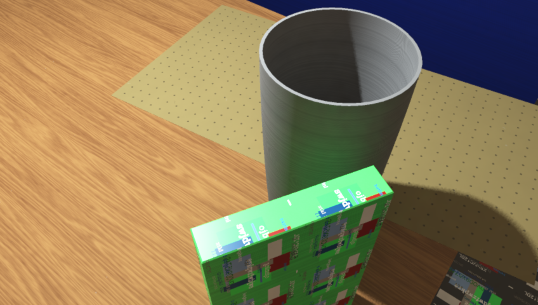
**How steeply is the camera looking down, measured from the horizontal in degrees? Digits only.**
49

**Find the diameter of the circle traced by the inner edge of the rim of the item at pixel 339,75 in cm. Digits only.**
10.8

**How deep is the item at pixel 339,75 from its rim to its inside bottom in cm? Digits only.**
19.8

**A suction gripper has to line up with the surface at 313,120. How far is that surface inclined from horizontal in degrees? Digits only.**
90

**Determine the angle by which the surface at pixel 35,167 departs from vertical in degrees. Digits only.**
90

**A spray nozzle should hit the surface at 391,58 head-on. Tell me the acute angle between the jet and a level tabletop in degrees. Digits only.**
0

